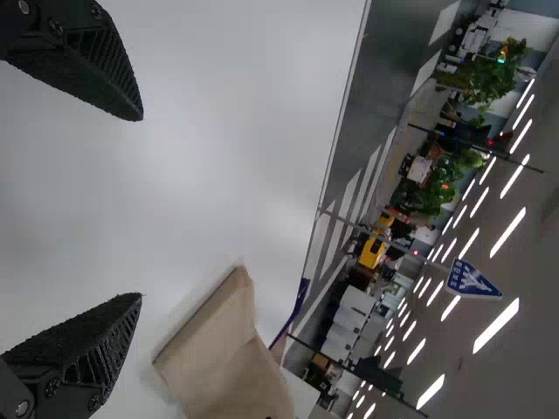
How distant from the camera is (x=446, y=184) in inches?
382.31

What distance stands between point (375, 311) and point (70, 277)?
33.406 feet

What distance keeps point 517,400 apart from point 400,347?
4.821 meters

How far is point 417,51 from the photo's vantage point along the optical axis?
5.037 metres

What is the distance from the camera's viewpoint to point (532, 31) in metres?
7.818

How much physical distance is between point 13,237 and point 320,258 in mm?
5444

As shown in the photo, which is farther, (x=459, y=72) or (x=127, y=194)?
(x=459, y=72)

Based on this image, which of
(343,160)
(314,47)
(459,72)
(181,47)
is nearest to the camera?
(181,47)

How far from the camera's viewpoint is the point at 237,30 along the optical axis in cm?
30.2

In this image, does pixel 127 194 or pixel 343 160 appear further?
pixel 343 160

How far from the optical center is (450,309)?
679.9cm

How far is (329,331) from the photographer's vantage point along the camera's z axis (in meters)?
8.891

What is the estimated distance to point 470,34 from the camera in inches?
295.28

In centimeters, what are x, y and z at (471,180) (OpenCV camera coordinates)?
(551.4, -74.4, 977.2)

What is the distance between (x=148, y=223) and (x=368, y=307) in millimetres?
8945

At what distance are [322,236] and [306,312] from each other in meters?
2.254

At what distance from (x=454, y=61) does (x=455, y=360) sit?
6151mm

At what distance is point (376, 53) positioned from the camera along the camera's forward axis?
3.471 meters

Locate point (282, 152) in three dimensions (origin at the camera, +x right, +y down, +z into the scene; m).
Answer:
(0.005, -0.077, 0.493)

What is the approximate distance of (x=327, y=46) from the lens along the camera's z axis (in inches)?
18.35

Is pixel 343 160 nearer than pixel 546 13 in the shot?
Yes

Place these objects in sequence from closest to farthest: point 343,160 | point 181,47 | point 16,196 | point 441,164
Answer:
point 16,196 < point 181,47 < point 343,160 < point 441,164

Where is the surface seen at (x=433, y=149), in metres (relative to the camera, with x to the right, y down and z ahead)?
(4.336, -1.584, 9.573)
